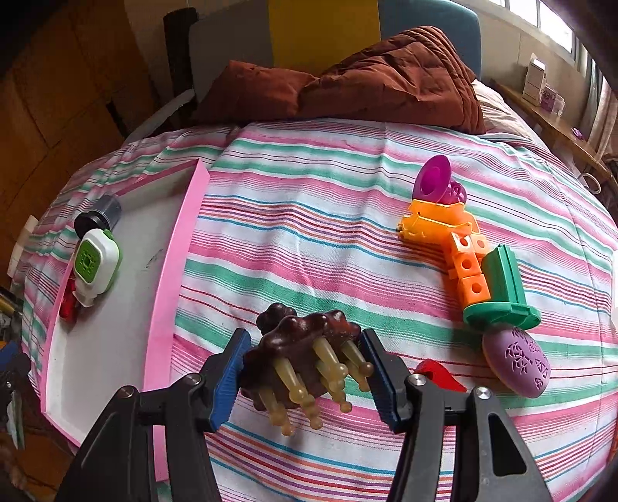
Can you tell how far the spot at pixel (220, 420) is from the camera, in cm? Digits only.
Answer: 6.6
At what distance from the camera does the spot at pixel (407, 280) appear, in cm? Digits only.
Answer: 16.4
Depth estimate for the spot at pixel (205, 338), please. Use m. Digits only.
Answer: 0.151
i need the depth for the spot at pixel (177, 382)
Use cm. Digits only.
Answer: 6.9
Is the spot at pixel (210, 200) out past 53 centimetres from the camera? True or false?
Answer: false
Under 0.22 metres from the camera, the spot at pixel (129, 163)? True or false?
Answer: false
